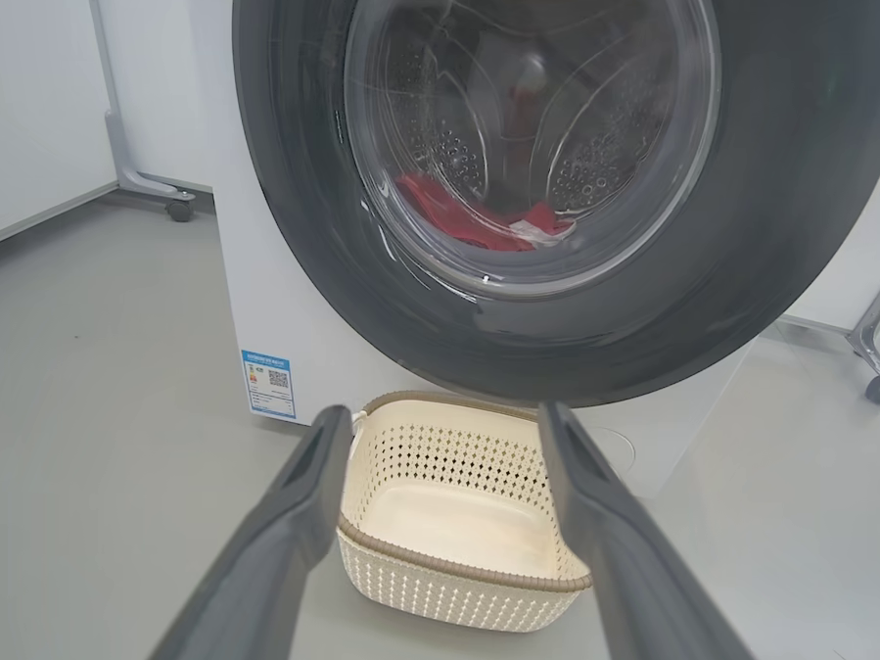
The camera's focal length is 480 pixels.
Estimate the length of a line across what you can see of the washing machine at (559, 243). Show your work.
Physical size ≈ 55.4 cm
Endpoints: (221, 243), (840, 243)
Size in the image = 840 - 221 = 619 px
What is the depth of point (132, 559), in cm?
50.6
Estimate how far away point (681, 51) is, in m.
0.364
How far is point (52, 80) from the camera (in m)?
0.884
